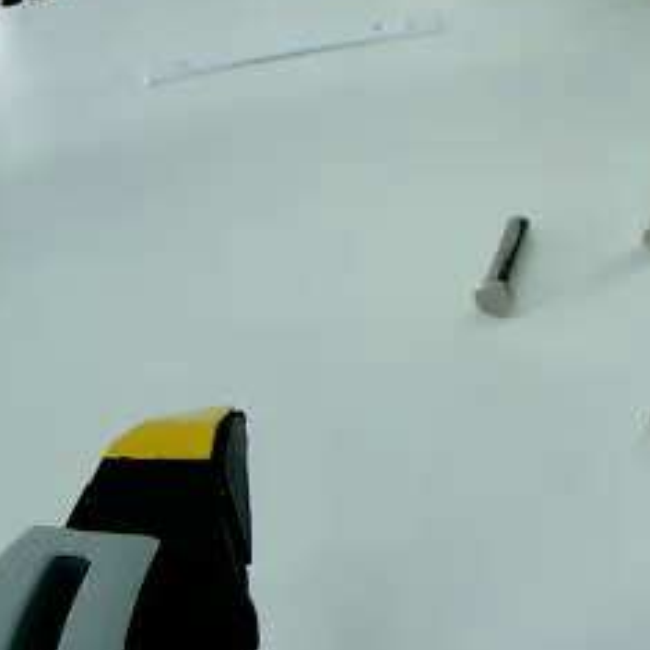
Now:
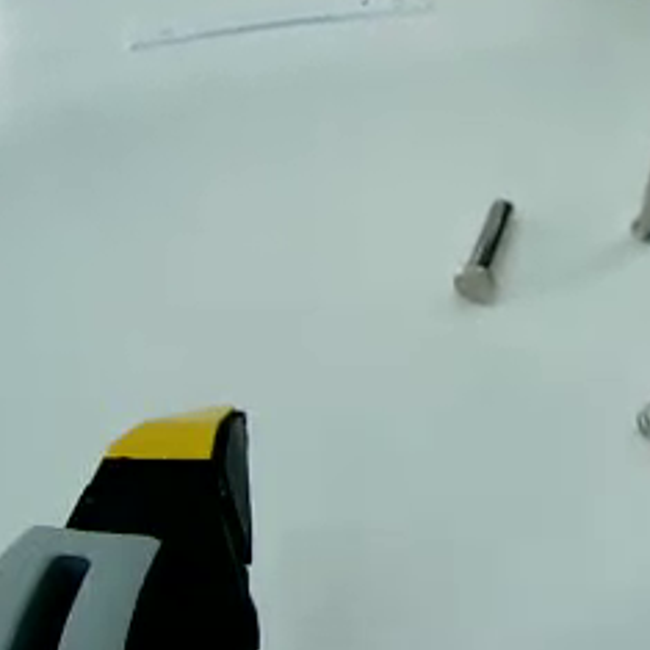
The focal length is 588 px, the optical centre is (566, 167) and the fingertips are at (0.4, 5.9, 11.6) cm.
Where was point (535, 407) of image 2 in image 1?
[551, 413]
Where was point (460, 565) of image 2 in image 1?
[476, 566]
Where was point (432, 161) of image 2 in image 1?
[447, 181]
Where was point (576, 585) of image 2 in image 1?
[591, 580]
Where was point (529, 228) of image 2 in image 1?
[545, 241]
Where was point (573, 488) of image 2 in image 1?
[588, 488]
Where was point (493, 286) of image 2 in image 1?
[511, 299]
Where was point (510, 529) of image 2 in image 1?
[527, 529]
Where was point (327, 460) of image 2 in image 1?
[344, 469]
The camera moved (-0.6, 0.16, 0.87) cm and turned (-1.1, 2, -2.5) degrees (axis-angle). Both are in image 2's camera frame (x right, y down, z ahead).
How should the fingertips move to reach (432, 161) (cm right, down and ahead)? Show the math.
In image 1: (447, 181)
Lens distortion: small
Corrected for the turn = (447, 181) rotated by (1.1, -2, 2.5) degrees = (425, 164)
Shift in x = 425 - 432 = -7 px, too small to triangulate
Depth by eye ≈ 30.9 cm
Right of the camera ≈ -7.2 cm
Down from the camera ≈ -0.3 cm
Offset = (right, down, depth) - fingertips = (-7.2, -0.3, 30.9) - (0.4, 5.9, 11.6) = (-7.6, -6.2, 19.3) cm
Between the fingers? no
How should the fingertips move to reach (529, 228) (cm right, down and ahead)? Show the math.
In image 1: (545, 241)
Lens distortion: small
Corrected for the turn = (545, 241) rotated by (1.1, -2, 2.5) degrees = (522, 228)
Shift in x = 522 - 529 = -7 px, too small to triangulate
Depth by eye ≈ 27.2 cm
Right of the camera = (x - centre x) × depth / focal length = (529 - 566) × 27.2 / 588 = -1.7 cm
Down from the camera = (y - centre y) × depth / focal length = (228 - 167) × 27.2 / 588 = 2.8 cm
Offset = (right, down, depth) - fingertips = (-1.7, 2.8, 27.2) - (0.4, 5.9, 11.6) = (-2.1, -3.1, 15.6) cm
Between the fingers? no
